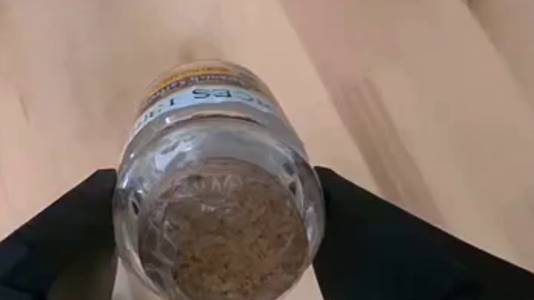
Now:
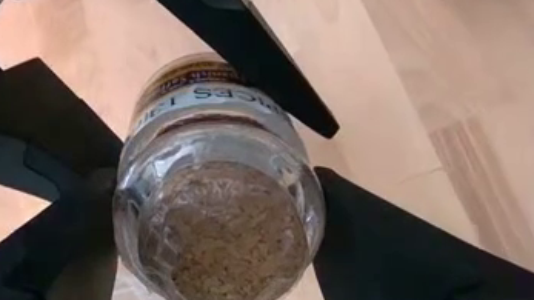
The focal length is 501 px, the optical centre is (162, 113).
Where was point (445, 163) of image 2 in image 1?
[344, 118]
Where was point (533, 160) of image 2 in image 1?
[418, 109]
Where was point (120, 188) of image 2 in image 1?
on the gripper
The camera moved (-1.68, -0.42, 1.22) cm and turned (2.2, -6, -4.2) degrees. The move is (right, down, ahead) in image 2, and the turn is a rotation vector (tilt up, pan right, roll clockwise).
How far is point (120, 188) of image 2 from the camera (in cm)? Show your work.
Match in image 1: it moves with the camera, so can't triangulate
Estimated depth ≈ 8.7 cm
